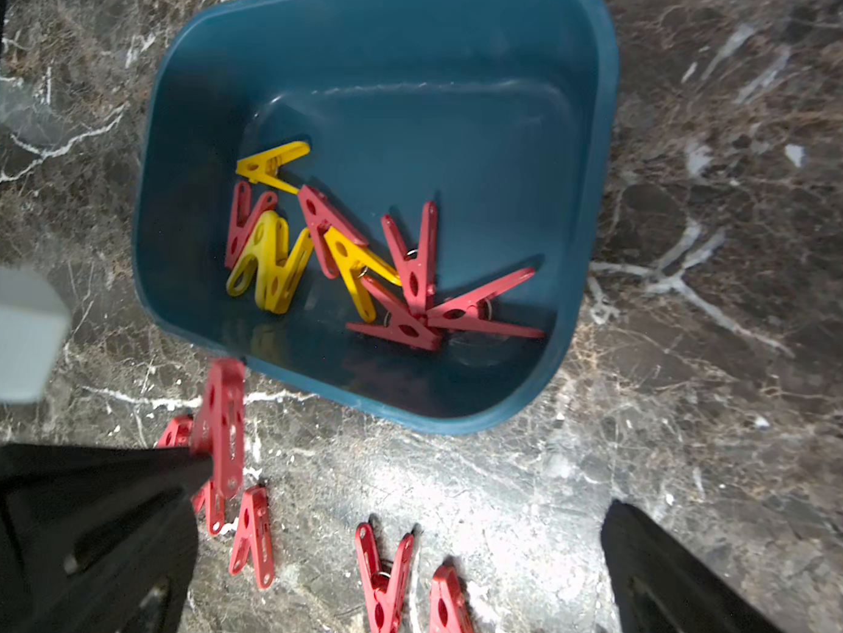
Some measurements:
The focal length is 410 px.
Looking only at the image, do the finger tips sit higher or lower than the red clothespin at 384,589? In the image, the finger tips appear higher than the red clothespin at 384,589.
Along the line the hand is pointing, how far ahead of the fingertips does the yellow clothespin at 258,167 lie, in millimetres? 210 mm.
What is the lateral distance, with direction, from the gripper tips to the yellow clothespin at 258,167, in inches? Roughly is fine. Roughly 4 in left for the yellow clothespin at 258,167.
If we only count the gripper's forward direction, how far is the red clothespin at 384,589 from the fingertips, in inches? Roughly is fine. About 3 in, forward only.
